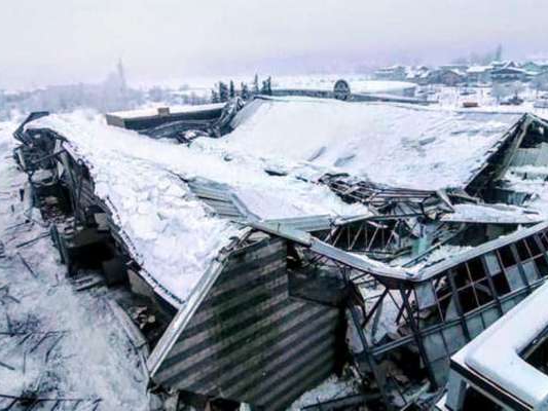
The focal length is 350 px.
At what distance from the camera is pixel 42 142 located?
26.8 m

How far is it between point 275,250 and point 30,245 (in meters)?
15.6

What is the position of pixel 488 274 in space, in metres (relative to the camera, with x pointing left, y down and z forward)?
(-4.86, 1.57, 7.95)

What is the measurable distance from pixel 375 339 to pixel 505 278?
3.30 meters

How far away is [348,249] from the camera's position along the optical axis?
11330 millimetres

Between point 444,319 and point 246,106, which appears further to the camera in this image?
point 246,106

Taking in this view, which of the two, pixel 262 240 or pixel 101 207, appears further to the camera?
pixel 101 207

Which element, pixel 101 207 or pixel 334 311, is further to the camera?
pixel 101 207

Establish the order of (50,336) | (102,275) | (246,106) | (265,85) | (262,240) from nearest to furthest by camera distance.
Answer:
1. (262,240)
2. (50,336)
3. (102,275)
4. (246,106)
5. (265,85)

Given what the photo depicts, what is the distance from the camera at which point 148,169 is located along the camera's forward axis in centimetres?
1437

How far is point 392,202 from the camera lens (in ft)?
42.7

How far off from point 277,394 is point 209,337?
7.90ft

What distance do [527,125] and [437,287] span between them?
12385 mm

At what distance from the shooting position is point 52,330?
1143 centimetres

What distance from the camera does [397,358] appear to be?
8.28 m

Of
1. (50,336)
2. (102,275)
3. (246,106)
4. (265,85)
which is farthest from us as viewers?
(265,85)

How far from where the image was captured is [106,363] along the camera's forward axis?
393 inches

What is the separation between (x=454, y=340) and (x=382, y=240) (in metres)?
4.63

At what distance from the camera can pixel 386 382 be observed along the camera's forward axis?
7810 mm

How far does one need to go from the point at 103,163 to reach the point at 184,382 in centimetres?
1098

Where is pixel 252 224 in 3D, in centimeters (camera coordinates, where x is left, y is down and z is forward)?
(43, 38, 701)

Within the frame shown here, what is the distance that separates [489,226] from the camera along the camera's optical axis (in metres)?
9.89

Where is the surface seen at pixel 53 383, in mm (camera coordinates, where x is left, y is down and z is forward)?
(5866, 4757, 9442)
